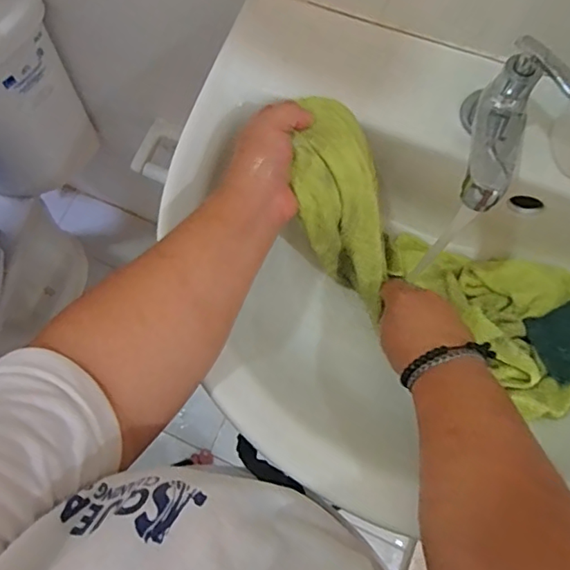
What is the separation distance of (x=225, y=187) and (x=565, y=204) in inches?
11.33

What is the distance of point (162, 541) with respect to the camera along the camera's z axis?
239 millimetres

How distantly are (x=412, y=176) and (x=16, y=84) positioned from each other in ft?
1.692

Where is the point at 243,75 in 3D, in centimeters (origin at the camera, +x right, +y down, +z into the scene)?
(-3.8, -18.5, 45.1)

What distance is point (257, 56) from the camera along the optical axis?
1.499 feet

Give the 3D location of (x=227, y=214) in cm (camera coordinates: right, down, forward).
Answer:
(-4.3, -5.1, 37.1)

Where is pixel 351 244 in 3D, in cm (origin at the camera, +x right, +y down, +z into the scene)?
(5.5, -3.6, 46.3)

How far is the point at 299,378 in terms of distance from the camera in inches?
17.86

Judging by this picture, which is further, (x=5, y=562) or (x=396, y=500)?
(x=396, y=500)

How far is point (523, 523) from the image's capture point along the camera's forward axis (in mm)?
295

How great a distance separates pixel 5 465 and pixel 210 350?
6.10 inches

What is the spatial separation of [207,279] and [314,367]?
0.565 feet

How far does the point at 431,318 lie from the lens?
0.432 metres

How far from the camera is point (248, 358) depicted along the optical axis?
428 mm

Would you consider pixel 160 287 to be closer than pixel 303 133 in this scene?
Yes

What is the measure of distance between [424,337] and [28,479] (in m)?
0.299

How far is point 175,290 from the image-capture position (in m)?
0.333

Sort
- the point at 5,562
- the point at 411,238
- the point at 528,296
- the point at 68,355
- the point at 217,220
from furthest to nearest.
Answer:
the point at 411,238, the point at 528,296, the point at 217,220, the point at 68,355, the point at 5,562

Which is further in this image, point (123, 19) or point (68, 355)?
point (123, 19)

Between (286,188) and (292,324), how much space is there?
0.493 ft

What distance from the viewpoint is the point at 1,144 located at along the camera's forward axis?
0.746 meters

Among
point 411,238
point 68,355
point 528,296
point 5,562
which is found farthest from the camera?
point 411,238

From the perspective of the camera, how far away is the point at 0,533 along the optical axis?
211 millimetres
